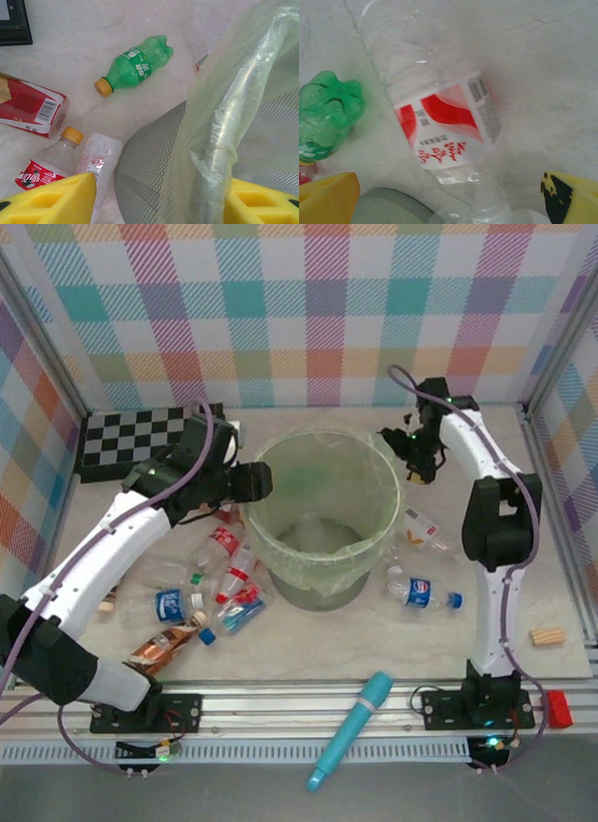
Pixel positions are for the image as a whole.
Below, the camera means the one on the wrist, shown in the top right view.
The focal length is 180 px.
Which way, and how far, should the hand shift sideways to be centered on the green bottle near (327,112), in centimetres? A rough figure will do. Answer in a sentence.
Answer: Relative to the jaws, the side-to-side position of the green bottle near (327,112) is 12 cm to the left.
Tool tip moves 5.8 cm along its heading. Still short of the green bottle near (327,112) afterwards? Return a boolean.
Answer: True
